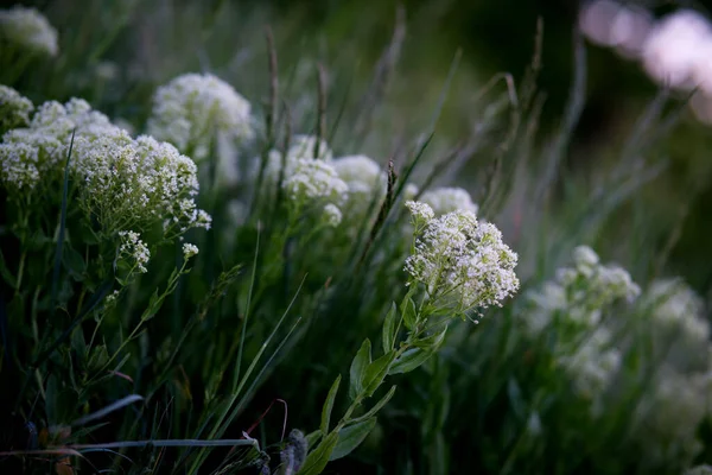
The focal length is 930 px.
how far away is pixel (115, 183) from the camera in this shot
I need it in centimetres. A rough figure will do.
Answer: 42
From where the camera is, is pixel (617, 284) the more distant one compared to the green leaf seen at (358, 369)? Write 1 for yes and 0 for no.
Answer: 1
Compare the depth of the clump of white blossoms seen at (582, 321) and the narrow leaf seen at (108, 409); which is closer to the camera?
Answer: narrow leaf
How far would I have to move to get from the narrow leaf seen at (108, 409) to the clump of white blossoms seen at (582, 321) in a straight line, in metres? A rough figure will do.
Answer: 0.33
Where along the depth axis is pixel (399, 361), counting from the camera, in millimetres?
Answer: 428
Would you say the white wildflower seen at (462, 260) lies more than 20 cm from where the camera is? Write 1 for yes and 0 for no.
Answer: 1
